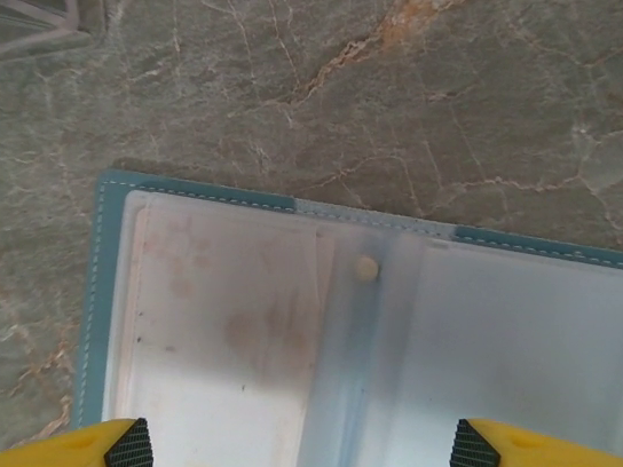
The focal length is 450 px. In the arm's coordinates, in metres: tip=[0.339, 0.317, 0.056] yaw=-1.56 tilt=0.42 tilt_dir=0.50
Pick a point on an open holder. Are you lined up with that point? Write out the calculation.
Open holder: pixel (375, 343)
Going straight down, the gripper lands at: (321, 392)
Gap right in the picture: about 0.014 m
Gap up in the picture: about 0.014 m
Picture right, in the arm's axes = (cos(yaw), sin(yaw)) = (cos(-1.56), sin(-1.56)) = (0.011, -1.000)
Picture up, in the arm's axes = (-sin(yaw), cos(yaw)) = (1.000, 0.011)
Move = gap right * picture right + gap up * picture up = 0.014 * (0.011, -1.000) + 0.014 * (1.000, 0.011) = (0.014, -0.014) m
New position = tip + move = (0.339, 0.317) + (0.014, -0.014) = (0.353, 0.303) m
Distance to move = sqrt(0.014^2 + (-0.014)^2) = 0.01980 m
Lined up (within 0.02 m)? 0.01980 < 0.02, so yes
